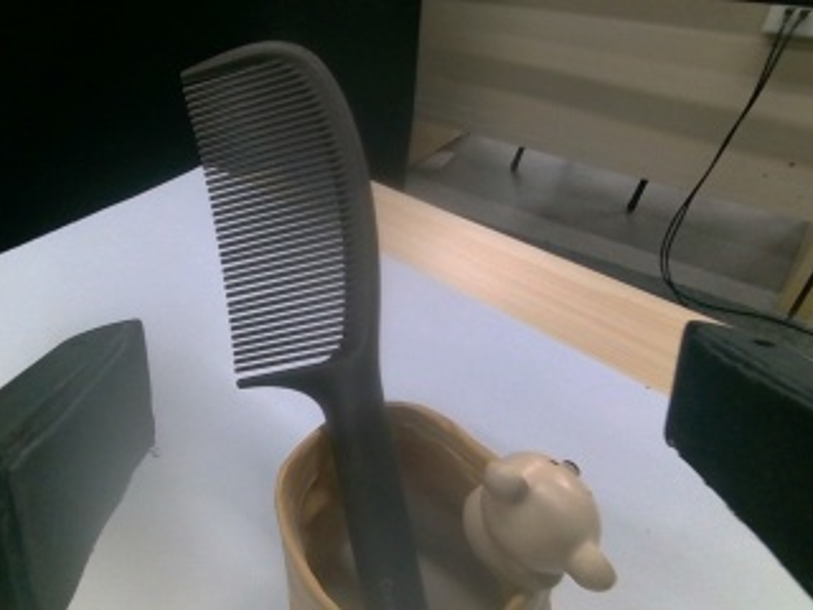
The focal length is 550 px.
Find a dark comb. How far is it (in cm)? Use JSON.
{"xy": [290, 240], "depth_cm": 16.7}
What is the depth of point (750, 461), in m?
0.074
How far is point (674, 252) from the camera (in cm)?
146.6
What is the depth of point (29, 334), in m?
0.330
